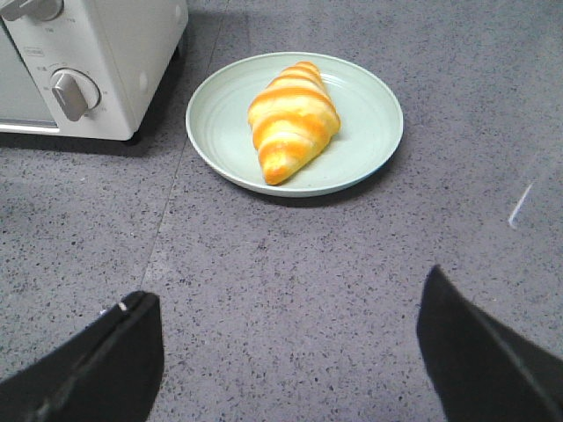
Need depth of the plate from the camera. around 405 mm
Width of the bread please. around 75 mm
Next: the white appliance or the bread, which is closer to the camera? the white appliance
